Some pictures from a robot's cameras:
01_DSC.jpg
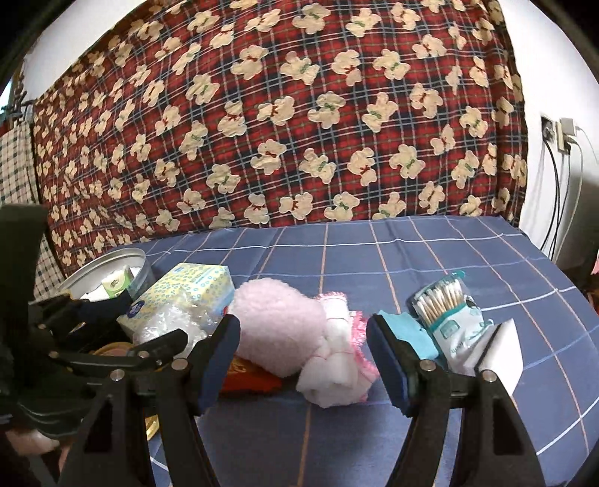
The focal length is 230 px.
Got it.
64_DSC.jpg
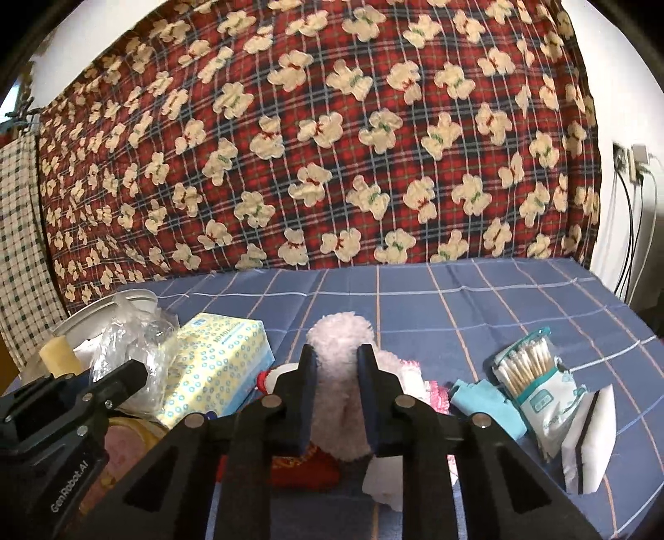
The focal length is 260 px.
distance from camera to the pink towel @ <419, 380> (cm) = 15.2
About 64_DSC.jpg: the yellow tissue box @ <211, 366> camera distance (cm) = 17.2
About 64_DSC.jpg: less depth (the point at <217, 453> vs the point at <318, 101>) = point at <217, 453>
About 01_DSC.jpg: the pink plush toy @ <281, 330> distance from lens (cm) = 15.5
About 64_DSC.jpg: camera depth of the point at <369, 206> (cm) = 41.6
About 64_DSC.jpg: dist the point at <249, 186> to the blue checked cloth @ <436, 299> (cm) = 35.1
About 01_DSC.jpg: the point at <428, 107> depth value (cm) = 33.0
